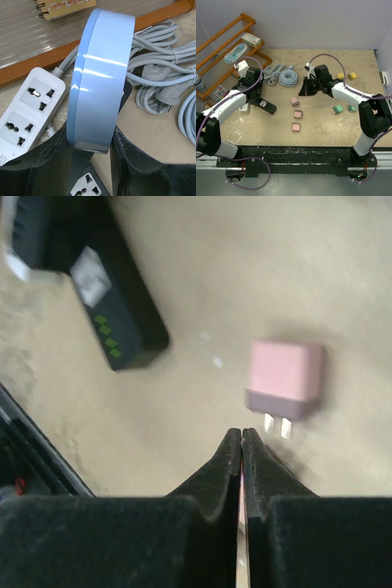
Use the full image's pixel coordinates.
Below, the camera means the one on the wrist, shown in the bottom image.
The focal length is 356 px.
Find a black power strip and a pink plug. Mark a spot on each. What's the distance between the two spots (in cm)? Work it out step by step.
Black power strip: at (130, 318), depth ≈ 26.9 cm
Pink plug: at (286, 380), depth ≈ 20.9 cm
Difference across the image ≈ 12.2 cm
Depth difference = 26.9 - 20.9 = 6.0 cm
Total distance = sqrt(difference across the image^2 + depth difference^2) = sqrt(12.2^2 + 6.0^2) = 13.6 cm
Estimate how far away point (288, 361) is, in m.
0.209
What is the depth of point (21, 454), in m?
0.465
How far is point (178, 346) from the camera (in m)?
0.288
